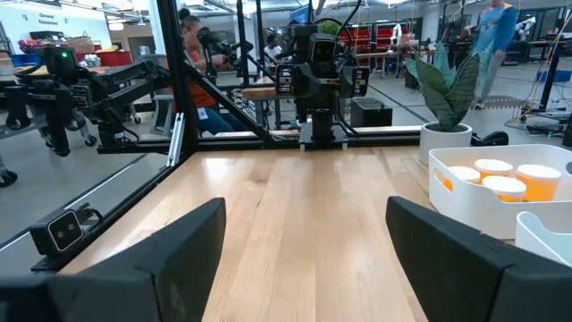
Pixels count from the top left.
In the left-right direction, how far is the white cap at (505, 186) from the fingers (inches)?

right: 10.5

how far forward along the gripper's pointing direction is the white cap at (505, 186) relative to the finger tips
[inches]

9.2

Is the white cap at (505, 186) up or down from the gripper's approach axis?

down

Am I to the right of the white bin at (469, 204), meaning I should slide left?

No

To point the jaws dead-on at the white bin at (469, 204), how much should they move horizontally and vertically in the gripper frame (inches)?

right: 9.0, down: 5.0

